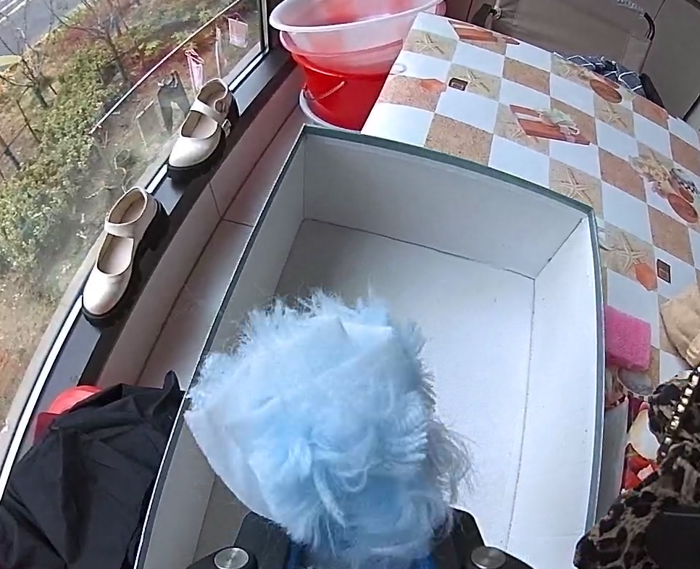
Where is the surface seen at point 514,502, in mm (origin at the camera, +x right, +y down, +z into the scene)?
(112, 143, 259)

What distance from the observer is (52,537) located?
0.341 m

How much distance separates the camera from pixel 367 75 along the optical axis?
35.50 inches

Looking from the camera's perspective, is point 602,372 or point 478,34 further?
point 478,34

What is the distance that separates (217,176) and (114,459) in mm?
703

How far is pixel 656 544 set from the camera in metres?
0.081

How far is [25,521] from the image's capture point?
35.3cm

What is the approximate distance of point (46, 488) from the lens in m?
0.365

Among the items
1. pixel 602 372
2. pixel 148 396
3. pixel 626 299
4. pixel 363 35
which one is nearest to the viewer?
pixel 602 372

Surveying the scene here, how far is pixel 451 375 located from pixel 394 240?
119mm

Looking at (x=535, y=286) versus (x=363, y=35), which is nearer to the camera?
(x=535, y=286)

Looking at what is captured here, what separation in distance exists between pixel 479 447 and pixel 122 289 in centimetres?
64.1

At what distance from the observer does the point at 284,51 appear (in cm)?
114.8

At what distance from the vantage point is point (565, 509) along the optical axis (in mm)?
194

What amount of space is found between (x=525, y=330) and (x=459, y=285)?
6.3cm

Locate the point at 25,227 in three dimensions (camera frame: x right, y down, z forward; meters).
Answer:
(-0.574, -0.129, 0.640)

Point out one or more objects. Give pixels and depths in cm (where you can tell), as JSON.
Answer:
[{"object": "empty white box", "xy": [441, 318], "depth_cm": 32.6}, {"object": "checkered table", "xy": [622, 159], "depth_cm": 46.2}, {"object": "window sill", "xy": [195, 188]}]

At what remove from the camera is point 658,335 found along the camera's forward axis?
0.342 metres
